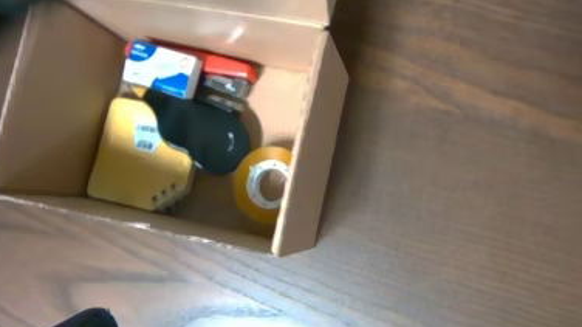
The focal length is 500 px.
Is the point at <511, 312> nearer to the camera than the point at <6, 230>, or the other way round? The point at <511, 312>
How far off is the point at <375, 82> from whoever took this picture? 14.9 in
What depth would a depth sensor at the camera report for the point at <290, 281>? 14.9 in
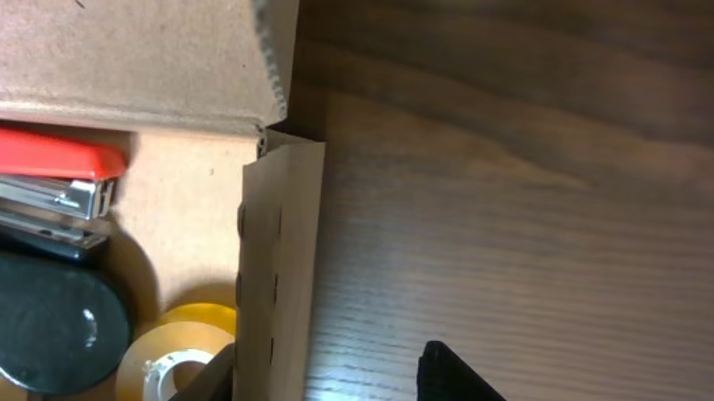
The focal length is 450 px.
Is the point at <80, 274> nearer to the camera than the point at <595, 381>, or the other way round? The point at <80, 274>
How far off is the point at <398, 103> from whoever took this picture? 6.2 in
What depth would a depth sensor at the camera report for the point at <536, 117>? 6.3 in
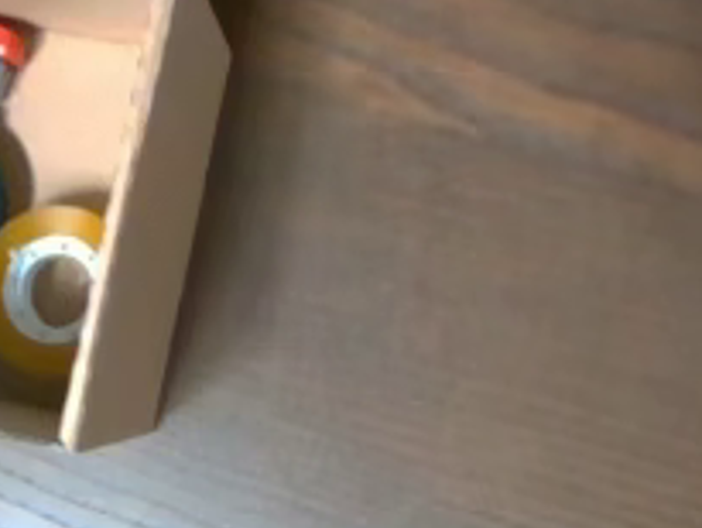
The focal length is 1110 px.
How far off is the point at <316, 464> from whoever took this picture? 14.5 in
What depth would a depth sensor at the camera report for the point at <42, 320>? 14.2 in
